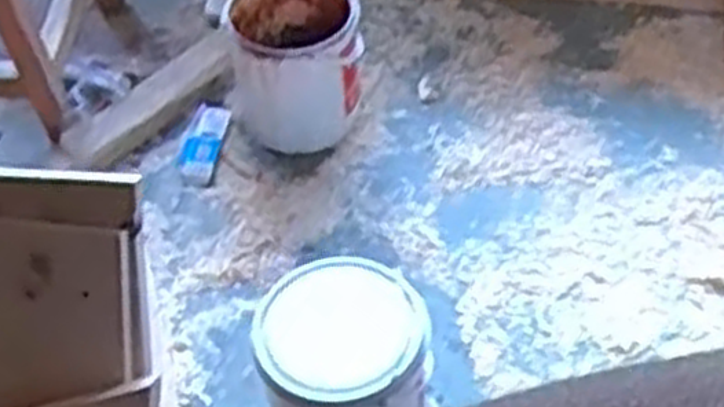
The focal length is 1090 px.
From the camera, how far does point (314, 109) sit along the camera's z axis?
4.908 feet

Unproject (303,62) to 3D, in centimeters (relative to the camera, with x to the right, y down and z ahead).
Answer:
(-7.7, -18.7, 144.1)

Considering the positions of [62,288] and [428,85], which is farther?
[428,85]

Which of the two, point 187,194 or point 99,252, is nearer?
point 99,252

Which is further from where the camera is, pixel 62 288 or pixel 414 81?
pixel 414 81

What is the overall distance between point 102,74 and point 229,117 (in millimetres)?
208

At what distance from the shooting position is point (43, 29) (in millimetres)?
1552

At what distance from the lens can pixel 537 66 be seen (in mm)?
1673

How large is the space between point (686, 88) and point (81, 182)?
94.4 cm

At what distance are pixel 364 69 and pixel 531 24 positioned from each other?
29.0 centimetres

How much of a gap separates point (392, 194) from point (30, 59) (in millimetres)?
517

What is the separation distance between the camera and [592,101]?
1.612m

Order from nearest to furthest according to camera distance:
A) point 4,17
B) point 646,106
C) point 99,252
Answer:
point 99,252 < point 4,17 < point 646,106

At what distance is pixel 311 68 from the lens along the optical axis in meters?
1.455

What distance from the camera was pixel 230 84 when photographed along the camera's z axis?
162.1cm

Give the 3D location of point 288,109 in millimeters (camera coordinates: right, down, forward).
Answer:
(-100, -129, 1488)

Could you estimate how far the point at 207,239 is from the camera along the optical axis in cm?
148.6

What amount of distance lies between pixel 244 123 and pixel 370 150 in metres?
0.196

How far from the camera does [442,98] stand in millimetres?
1629

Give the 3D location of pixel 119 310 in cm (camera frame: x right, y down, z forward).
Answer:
(-24.4, 10.7, 110.7)

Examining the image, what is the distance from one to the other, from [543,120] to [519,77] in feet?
0.334

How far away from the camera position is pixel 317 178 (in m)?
1.544

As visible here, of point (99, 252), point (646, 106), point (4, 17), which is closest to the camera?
point (99, 252)
